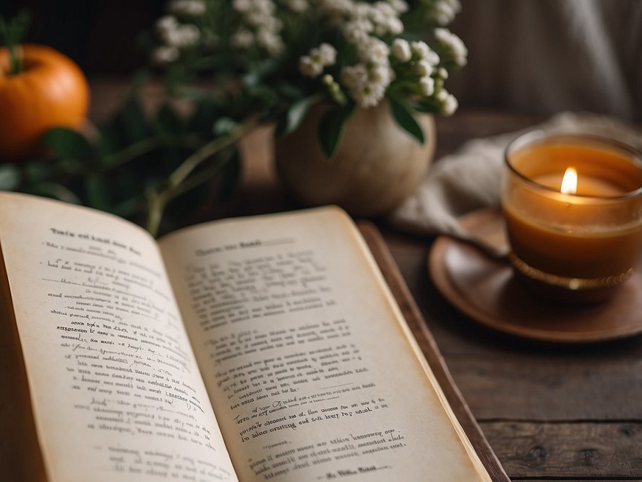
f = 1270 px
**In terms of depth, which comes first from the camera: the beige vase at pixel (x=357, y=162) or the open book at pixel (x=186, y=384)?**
open book

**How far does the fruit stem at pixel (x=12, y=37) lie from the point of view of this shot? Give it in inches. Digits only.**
30.7

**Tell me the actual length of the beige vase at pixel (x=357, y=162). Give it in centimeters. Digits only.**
9.3

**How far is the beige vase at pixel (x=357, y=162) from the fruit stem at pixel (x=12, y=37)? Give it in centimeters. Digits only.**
22.4

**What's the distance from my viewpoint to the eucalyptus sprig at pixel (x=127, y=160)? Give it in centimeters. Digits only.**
81.8

